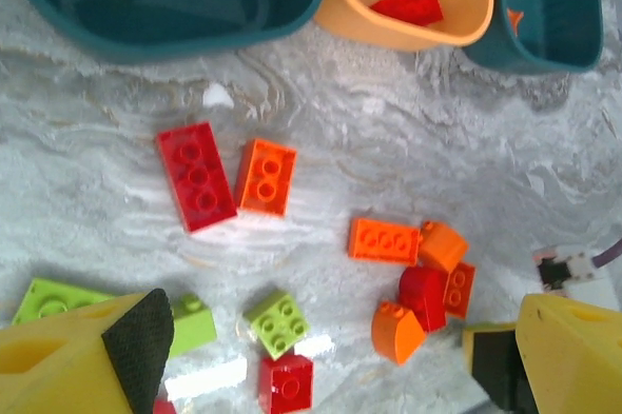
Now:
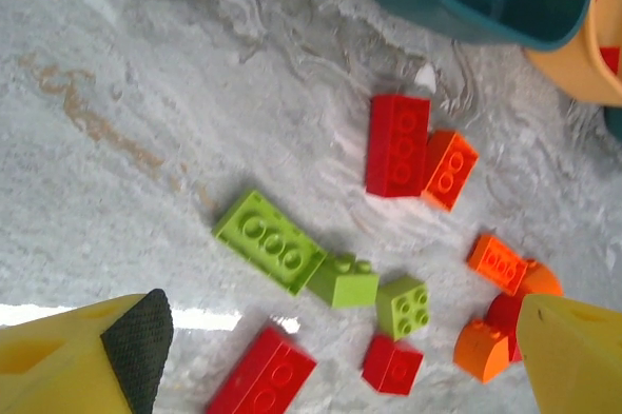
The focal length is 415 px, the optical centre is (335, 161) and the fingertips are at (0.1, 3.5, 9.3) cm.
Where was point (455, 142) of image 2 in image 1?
[261, 149]
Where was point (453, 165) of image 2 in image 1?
[270, 171]
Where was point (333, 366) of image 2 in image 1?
[224, 405]
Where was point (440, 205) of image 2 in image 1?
[269, 215]
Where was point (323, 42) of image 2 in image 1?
[73, 110]
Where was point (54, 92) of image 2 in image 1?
out of view
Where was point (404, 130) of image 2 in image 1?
[190, 160]
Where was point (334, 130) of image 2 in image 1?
[124, 185]
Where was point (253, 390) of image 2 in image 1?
out of view
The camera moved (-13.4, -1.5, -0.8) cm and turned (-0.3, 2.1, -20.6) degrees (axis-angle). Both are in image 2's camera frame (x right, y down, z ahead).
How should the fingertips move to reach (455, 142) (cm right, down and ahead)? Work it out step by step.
Same point in image 1: (261, 149)
Lens distortion: small
Corrected for the turn = (261, 149) rotated by (0.3, -2.1, 20.6) degrees = (255, 119)
Shift in x = 255 - 455 = -200 px
Pixels from centre = 255 - 335 = -80 px
Depth = (focal length · move right - pixels from centre · move ahead) / shift = (415 · (-13.4) - (-80) · (-0.8)) / (-200) = (-5561 - 64) / (-200) = -5625 / (-200) = 28.1 cm
Right of the camera = (x - centre x) · depth / focal length = (455 - 335) · 28.1 / 415 = 8.1 cm
Down from the camera = (y - centre y) · depth / focal length = (142 - 161) · 28.1 / 415 = -1.3 cm
Offset = (right, down, depth) - fingertips = (8.1, -1.3, 28.1) - (0.1, 3.5, 9.3) = (8.0, -4.8, 18.8) cm
If I closed now, would that point be between the fingertips? no
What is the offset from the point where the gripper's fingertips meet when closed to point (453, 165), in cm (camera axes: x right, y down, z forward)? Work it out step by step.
Same point in image 1: (270, 171)
Lens distortion: small
Corrected for the turn = (270, 171) rotated by (0.3, -2.1, 20.6) degrees = (256, 143)
Shift in x = 256 - 453 = -197 px
Pixels from centre = 256 - 335 = -79 px
Depth = (focal length · move right - pixels from centre · move ahead) / shift = (415 · (-13.4) - (-79) · (-0.8)) / (-197) = (-5561 - 63.2) / (-197) = -5624.2 / (-197) = 28.5 cm
Right of the camera = (x - centre x) · depth / focal length = (453 - 335) · 28.5 / 415 = 8.1 cm
Down from the camera = (y - centre y) · depth / focal length = (165 - 161) · 28.5 / 415 = 0.3 cm
Offset = (right, down, depth) - fingertips = (8.1, 0.3, 28.5) - (0.1, 3.5, 9.3) = (8.0, -3.2, 19.2) cm
If I closed now, would that point be between the fingertips? no
